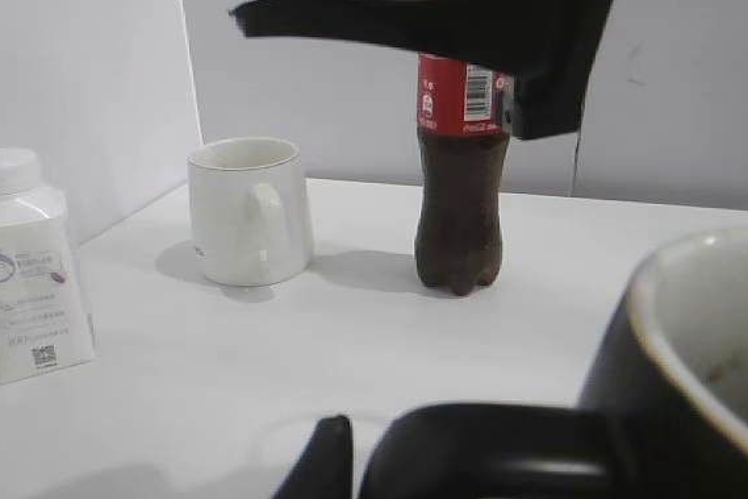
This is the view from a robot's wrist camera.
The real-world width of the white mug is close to 9 cm.
